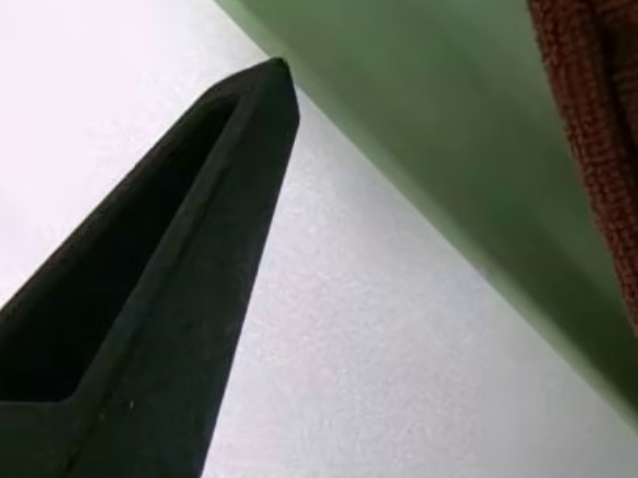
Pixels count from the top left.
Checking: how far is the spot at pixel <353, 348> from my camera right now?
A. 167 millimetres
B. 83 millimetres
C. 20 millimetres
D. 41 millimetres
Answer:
A
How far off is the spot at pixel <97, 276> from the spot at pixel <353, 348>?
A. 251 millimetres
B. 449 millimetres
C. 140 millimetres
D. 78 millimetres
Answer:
D
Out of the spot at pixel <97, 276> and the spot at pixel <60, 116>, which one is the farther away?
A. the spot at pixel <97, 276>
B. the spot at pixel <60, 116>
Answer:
B
